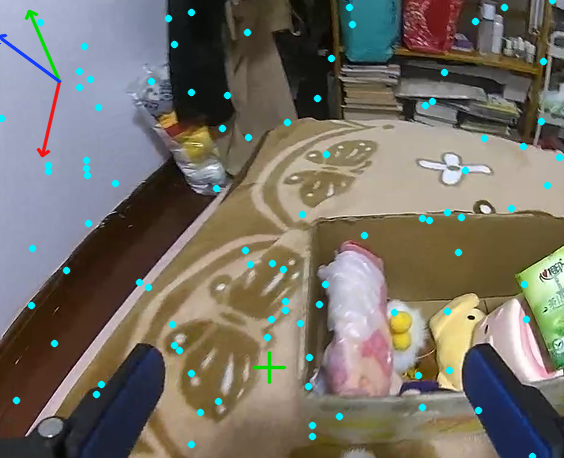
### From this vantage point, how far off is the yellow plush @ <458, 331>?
26.9 cm

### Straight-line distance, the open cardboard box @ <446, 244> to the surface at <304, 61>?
110.3 cm

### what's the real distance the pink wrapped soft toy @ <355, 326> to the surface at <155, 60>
123.9 cm

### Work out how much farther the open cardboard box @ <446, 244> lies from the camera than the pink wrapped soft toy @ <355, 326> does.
6.3 cm

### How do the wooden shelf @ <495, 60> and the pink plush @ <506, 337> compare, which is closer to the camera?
The pink plush

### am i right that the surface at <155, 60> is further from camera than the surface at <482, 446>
Yep

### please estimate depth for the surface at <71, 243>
104.4 cm

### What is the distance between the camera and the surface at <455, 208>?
43.3 cm

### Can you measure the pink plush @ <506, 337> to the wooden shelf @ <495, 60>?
112.8 cm

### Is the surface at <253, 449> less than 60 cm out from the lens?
Yep

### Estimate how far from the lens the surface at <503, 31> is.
96.3 cm

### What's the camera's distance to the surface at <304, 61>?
121.3 cm

